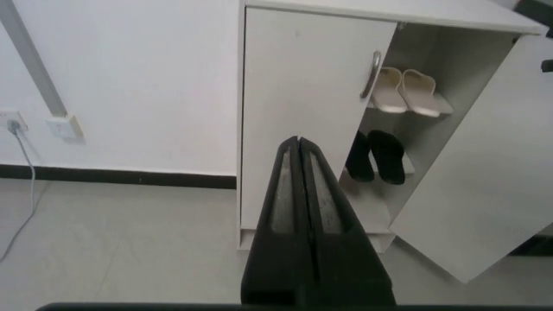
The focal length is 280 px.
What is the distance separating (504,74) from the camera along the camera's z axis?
1.660ft

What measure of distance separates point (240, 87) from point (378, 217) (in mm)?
664

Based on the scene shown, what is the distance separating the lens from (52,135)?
0.892 metres

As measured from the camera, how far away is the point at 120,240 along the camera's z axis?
2.952ft

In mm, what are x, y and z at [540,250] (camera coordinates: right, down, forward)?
(970, 334, 1020)

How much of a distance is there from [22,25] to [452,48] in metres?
1.027

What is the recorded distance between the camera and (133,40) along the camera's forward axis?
0.703 metres

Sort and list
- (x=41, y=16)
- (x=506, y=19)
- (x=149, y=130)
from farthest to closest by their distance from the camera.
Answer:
1. (x=149, y=130)
2. (x=41, y=16)
3. (x=506, y=19)

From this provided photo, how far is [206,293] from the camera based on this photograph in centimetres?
82.1

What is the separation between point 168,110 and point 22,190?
25.20 inches

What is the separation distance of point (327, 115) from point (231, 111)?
0.387 m

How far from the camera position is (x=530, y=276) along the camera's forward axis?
3.181 ft

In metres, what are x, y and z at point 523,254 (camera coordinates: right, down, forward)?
(0.905, 0.349, 1.017)

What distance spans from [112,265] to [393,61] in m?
1.011

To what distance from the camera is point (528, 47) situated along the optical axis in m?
0.470

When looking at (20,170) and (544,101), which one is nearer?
(544,101)

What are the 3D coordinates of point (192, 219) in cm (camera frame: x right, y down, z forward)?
(-28.7, 21.0, 96.9)

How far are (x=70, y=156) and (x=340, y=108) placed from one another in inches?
36.63

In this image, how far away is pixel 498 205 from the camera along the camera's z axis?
2.041 ft

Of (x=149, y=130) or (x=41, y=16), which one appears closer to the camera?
(x=41, y=16)

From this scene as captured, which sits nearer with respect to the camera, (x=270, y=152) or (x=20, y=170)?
(x=270, y=152)

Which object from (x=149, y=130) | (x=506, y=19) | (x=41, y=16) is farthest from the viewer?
(x=149, y=130)

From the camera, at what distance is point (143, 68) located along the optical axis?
2.473 ft
